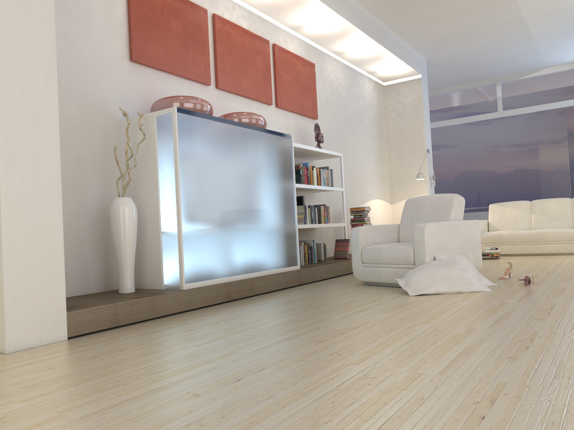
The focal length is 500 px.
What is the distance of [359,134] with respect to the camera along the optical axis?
27.0ft

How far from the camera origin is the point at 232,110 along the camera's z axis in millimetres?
5447

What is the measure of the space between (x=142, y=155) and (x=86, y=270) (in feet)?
3.26

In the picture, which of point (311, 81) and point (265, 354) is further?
point (311, 81)

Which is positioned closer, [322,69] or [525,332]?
[525,332]

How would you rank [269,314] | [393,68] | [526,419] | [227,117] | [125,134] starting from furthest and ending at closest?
[393,68], [227,117], [125,134], [269,314], [526,419]

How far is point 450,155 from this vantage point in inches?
614

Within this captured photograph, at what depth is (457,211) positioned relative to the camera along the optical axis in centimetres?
477

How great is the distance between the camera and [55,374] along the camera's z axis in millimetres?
2157

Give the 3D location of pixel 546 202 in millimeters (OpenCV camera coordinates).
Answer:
(4110, -191, 7881)

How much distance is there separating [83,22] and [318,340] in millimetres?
3135

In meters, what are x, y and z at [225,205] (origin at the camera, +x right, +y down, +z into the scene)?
(-0.52, -0.08, 4.21)

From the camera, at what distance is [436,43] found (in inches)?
329

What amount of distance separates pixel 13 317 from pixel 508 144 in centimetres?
1596

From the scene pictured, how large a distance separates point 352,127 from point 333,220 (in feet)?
5.60

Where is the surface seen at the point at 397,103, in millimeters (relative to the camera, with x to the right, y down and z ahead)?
(2024, -2045, 9136)

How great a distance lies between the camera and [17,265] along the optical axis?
268 centimetres

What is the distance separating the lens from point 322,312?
338cm

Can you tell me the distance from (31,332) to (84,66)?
219cm

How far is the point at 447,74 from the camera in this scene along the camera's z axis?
33.3 ft

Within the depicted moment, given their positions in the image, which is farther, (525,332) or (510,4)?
(510,4)

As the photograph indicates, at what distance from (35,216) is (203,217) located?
55.1 inches

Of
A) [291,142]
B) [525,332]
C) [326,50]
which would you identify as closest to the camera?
[525,332]
